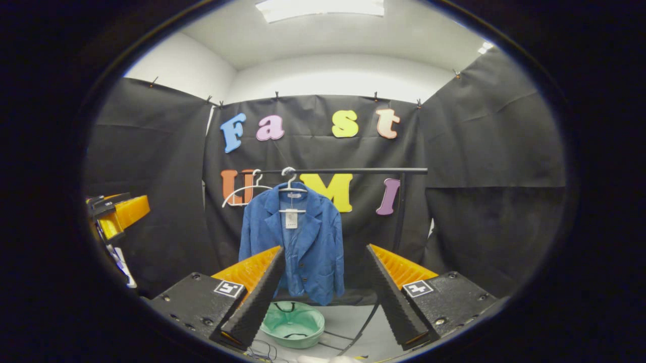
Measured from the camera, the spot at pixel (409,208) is 43 inches away.
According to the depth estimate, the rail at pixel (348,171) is 20 inches from the camera.
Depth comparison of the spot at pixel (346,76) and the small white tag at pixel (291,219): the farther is the spot at pixel (346,76).
